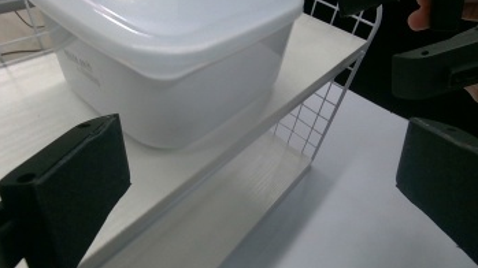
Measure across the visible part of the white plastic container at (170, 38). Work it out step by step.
Actual size ≈ 12.9 cm
Edge pixels: (59, 59), (281, 59)
Size in the image = 281 − 59 = 222 px
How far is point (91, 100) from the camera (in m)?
0.17
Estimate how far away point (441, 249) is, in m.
0.37
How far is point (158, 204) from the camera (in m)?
0.14
